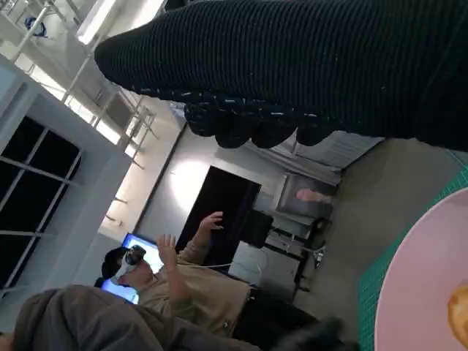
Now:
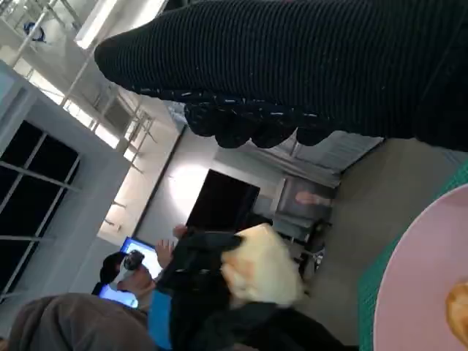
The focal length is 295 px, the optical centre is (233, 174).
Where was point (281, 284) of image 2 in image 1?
moved
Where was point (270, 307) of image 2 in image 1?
moved
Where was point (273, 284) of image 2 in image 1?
moved
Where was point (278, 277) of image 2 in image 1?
moved
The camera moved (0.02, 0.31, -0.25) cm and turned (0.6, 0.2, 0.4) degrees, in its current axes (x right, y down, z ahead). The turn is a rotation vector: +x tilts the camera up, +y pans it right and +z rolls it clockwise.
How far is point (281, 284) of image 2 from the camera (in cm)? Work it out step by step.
Match in image 1: it moved, so can't triangulate
Estimated depth ≈ 15.7 cm
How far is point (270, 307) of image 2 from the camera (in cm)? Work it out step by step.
Match in image 1: it moved, so can't triangulate
Estimated depth ≈ 16.1 cm
